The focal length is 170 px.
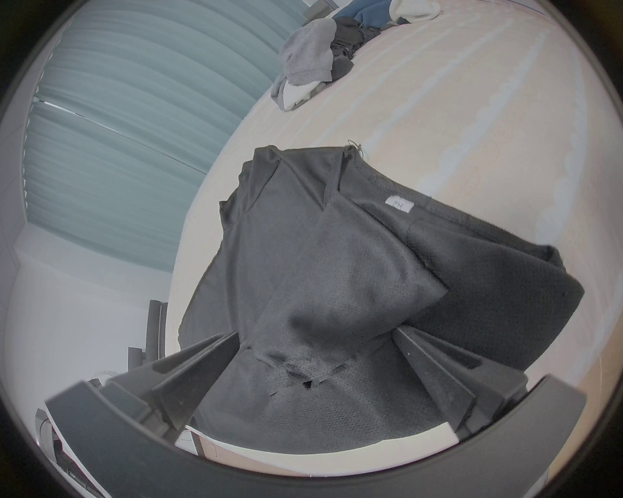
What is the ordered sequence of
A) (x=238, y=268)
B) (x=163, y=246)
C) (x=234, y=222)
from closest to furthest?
1. (x=238, y=268)
2. (x=234, y=222)
3. (x=163, y=246)

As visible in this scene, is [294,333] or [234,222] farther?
[234,222]

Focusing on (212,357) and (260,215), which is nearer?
(212,357)

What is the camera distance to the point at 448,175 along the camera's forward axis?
0.288 feet

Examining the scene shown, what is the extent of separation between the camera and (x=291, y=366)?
107 mm

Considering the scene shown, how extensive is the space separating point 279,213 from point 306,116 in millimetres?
195

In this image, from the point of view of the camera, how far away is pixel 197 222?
67.2cm

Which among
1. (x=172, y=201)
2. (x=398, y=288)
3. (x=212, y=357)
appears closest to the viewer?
(x=212, y=357)

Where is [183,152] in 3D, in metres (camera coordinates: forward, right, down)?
(1.143, -1.128, -0.863)

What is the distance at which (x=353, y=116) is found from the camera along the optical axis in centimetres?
16.7

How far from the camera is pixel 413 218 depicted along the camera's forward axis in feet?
0.296

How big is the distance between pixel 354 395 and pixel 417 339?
0.049 m

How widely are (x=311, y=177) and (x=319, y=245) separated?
3.00 inches

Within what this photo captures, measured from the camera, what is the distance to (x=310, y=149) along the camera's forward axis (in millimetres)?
188

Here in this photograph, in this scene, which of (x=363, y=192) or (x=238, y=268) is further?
(x=238, y=268)

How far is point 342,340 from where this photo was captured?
0.304ft

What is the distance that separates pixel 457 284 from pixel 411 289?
23 millimetres

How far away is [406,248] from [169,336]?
0.965 metres

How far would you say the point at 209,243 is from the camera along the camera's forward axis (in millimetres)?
389

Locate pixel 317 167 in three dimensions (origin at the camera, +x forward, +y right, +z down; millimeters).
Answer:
(170, 8, -88)

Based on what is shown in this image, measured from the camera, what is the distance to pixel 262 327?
149 millimetres

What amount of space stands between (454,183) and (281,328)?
0.542 ft

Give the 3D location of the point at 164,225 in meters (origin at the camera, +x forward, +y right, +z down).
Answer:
(1.576, -1.716, -0.285)
